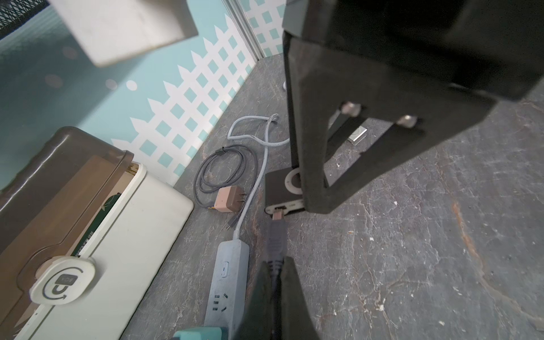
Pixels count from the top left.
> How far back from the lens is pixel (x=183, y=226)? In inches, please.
Approximately 15.5 in.
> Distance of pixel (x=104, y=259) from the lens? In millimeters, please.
Approximately 280 mm.
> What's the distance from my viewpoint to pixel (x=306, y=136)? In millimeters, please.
Approximately 69 mm.
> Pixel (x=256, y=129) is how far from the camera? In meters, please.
Approximately 0.466 m.
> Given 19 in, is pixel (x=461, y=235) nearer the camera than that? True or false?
True.
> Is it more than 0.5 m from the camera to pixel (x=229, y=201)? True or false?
False.
